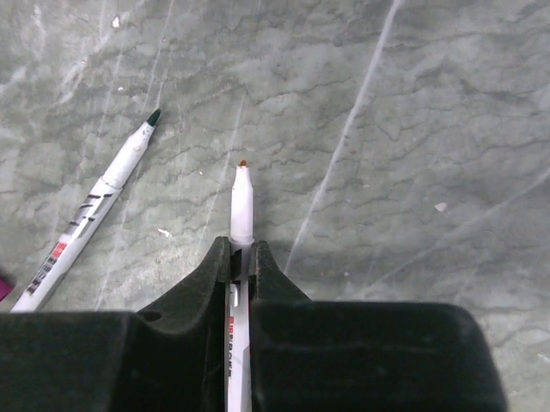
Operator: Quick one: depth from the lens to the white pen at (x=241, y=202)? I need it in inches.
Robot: 5.8
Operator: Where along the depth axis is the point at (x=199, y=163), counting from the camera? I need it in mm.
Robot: 153
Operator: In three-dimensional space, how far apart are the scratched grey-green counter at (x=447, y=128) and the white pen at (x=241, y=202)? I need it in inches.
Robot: 3.4
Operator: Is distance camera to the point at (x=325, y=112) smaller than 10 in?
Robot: yes
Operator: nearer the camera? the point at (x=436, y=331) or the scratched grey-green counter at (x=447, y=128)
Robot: point at (x=436, y=331)
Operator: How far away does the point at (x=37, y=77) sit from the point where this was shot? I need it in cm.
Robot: 14.5
